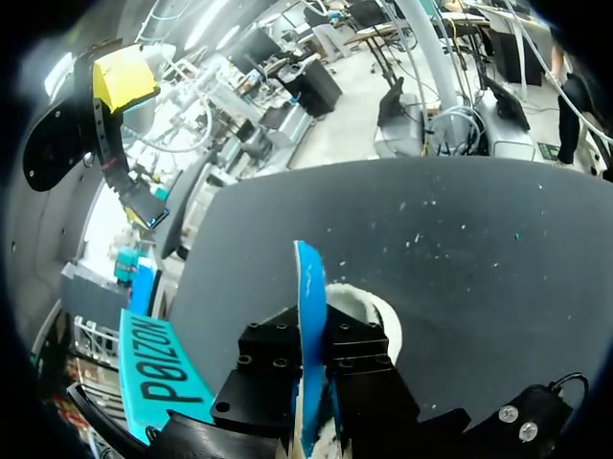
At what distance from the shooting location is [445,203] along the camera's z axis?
0.510 feet

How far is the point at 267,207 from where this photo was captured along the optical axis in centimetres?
32.1

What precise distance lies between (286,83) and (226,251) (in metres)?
1.988

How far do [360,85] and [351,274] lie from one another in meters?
2.444

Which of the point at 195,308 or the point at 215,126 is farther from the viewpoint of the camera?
the point at 215,126

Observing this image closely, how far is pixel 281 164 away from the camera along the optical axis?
5.711 feet

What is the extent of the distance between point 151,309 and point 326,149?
1.731 meters

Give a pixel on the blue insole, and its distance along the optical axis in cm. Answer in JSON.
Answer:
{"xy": [308, 316], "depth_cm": 9.1}

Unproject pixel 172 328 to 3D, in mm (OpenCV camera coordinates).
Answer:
(-386, 248, 405)

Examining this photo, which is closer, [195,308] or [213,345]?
[213,345]

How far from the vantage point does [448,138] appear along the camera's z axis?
0.744 meters

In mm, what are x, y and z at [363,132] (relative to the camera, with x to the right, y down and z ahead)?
(375, -824, 1407)

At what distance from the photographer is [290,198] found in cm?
29.3

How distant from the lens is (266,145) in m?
2.095

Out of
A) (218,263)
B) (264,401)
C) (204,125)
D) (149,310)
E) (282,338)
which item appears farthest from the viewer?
(204,125)

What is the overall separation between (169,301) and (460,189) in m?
1.807

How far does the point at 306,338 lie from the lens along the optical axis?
3.45 inches

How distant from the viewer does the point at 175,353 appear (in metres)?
0.298
